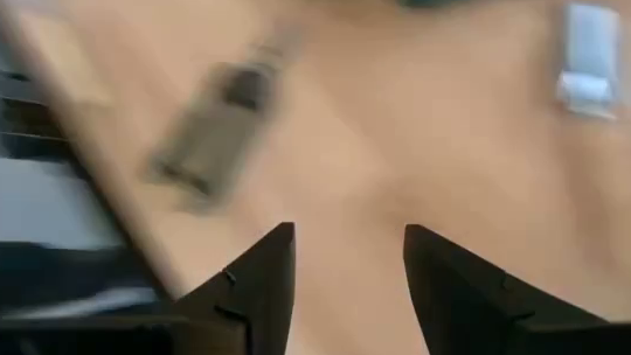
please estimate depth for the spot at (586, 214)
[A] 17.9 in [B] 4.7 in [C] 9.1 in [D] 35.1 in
C
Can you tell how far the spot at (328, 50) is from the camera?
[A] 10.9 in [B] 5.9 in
A
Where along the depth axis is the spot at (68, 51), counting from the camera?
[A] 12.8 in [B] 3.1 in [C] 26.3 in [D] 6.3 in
A
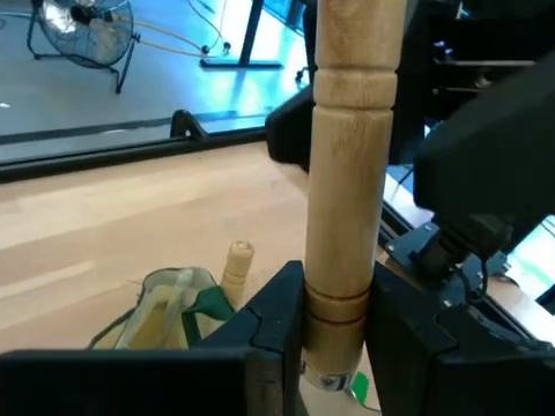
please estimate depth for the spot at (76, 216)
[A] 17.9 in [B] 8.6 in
A
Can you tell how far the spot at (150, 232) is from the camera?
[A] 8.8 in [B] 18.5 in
B
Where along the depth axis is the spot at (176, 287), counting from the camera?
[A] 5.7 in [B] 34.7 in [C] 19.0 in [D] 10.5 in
D
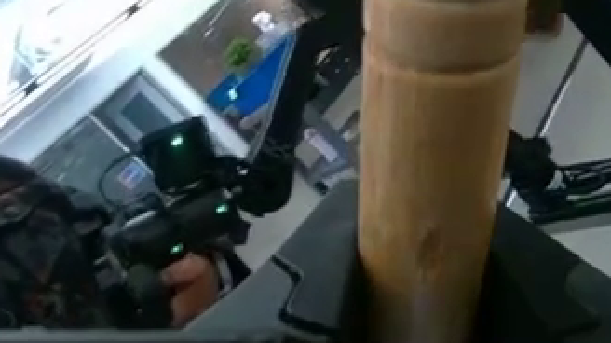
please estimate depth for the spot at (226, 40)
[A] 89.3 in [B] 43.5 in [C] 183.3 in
C
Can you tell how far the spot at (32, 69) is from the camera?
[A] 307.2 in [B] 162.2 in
B
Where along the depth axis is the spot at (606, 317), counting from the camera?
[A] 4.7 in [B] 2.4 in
B
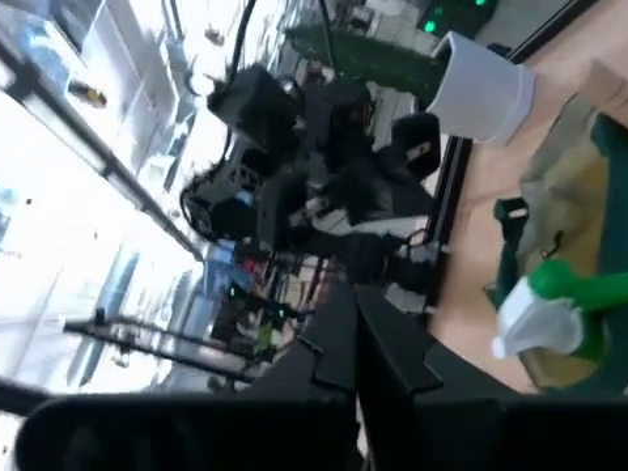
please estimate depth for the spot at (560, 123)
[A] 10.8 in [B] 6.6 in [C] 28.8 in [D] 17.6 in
A
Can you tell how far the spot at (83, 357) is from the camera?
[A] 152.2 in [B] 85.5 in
A
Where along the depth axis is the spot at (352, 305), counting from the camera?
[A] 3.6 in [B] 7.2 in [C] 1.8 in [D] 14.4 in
A
